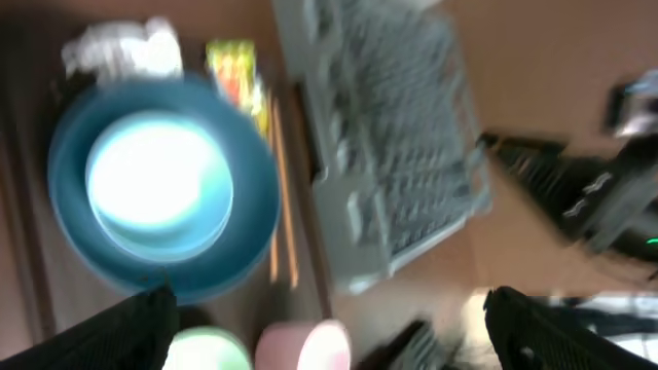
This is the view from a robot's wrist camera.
- From this photo, how wide is the large dark-blue plate near (202,276)? No need to be exact.
- ~20 centimetres.
- Let me know the depth of the large dark-blue plate near (202,276). No need to be exact.
- ~31 centimetres.
